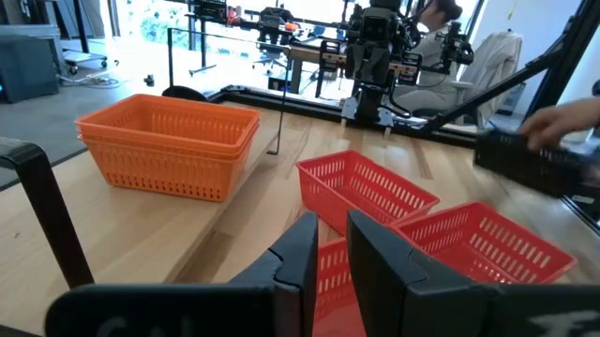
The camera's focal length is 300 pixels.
[request] Ignoring left-right and up-down, how far ahead of the fingers along the gripper's axis is the orange basket at <167, 143>?
a: 17.0 cm b: 27.8 cm
[reply] a
[request] Approach-axis distance from fingertips to the red basket at <338, 321>, please.
a: 11.6 cm b: 7.1 cm
[reply] a
[request] Would lining up on the red basket at <338, 321> mean heading right?
a: No b: Yes
[reply] b
[request] how much to nudge the hand left or right for the orange basket at <167, 143>
a: right by 13.4 cm b: left by 13.4 cm
[reply] b
[request] How much do I need to move up or down, in my own frame, to center the gripper on the red basket at <338, 321>?
a: down by 16.8 cm b: up by 16.8 cm
[reply] a
